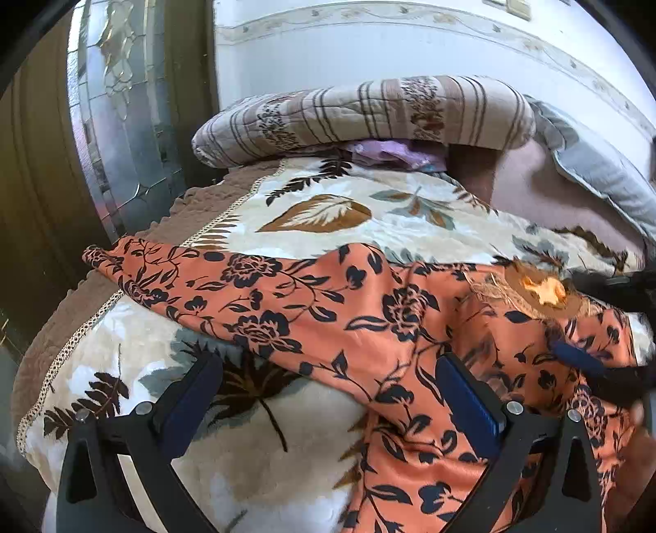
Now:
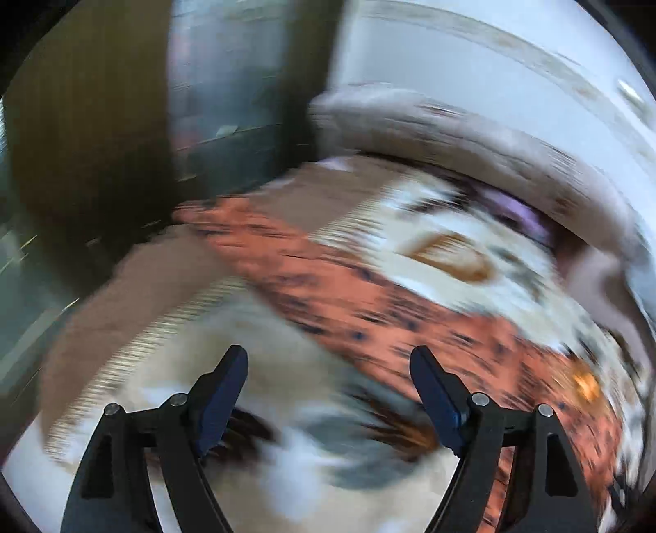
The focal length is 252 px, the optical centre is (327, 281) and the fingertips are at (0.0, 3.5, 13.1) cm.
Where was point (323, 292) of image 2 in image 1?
[174, 281]
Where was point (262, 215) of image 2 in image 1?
[141, 242]
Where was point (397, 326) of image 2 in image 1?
[233, 287]
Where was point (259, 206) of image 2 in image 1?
[142, 237]
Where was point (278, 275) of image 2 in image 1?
[142, 280]
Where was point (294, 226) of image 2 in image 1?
[165, 243]
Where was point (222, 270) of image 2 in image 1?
[113, 289]
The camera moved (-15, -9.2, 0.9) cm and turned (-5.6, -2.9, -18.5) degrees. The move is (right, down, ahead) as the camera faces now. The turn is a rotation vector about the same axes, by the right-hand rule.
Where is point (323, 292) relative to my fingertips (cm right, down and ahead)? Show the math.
Match in image 1: (174, 281)
Lens distortion: too large to triangulate
Depth ≈ 25.5 cm
Right of the camera = (x - centre x) * depth / focal length = (323 - 327) * 25.5 / 252 = -0.4 cm
Down from the camera = (y - centre y) * depth / focal length = (292 - 281) * 25.5 / 252 = 1.1 cm
From the fingertips = (right, down, depth) - fingertips = (-0.4, 1.1, 25.5) - (0.0, 3.5, 13.1) = (-0.4, -2.4, 12.4) cm
Between the fingers? no
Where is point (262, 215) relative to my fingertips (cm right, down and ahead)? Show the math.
Match in image 1: (141, 242)
Lens distortion: too large to triangulate
Depth ≈ 30.2 cm
Right of the camera ≈ -8.1 cm
Down from the camera ≈ -8.3 cm
From the fingertips = (right, down, depth) - fingertips = (-8.1, -8.3, 30.2) - (0.0, 3.5, 13.1) = (-8.1, -11.8, 17.1) cm
Between the fingers? no
